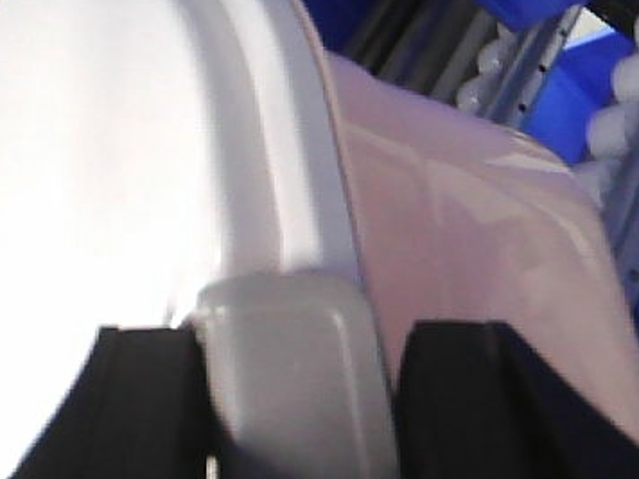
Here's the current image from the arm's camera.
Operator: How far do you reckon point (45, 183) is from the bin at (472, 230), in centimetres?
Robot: 8.5 cm.
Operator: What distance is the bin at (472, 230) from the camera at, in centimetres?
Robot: 18.1 cm.
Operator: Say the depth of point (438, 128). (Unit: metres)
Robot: 0.196 m.
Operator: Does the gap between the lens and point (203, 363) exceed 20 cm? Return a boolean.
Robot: False
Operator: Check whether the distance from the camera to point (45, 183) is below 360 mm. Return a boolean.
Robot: True
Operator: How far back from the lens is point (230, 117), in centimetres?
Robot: 13.2 cm.
